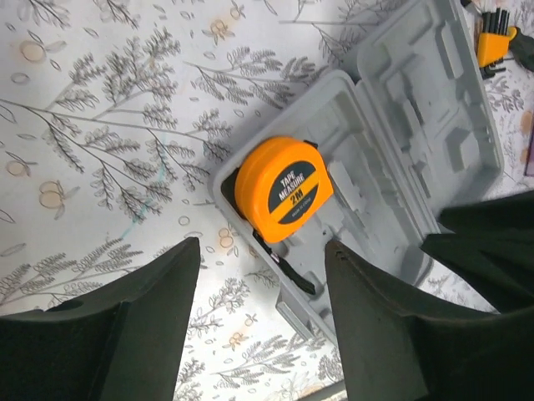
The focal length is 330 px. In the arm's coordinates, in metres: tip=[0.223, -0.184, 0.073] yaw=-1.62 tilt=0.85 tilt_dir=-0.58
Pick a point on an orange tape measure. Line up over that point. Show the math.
Orange tape measure: pixel (284, 190)
Spot straight below the gripper: (211, 218)
Error right in the picture: about 0.032 m
Error up in the picture: about 0.020 m
Picture right, in the arm's axes = (cos(yaw), sin(yaw)) = (cos(-1.62), sin(-1.62)) = (-0.049, -0.999)
Picture up, in the arm's axes = (-sin(yaw), cos(yaw)) = (0.999, -0.049)
Move = error right * picture right + error up * picture up = 0.032 * (-0.049, -0.999) + 0.020 * (0.999, -0.049) = (0.018, -0.033) m
Goal = tip + move = (0.223, -0.184) + (0.018, -0.033) = (0.241, -0.217) m
Length of the move = sqrt(0.018^2 + (-0.033)^2) = 0.038 m
Lined up already (within 0.02 m)? 0.038 >= 0.02, so no
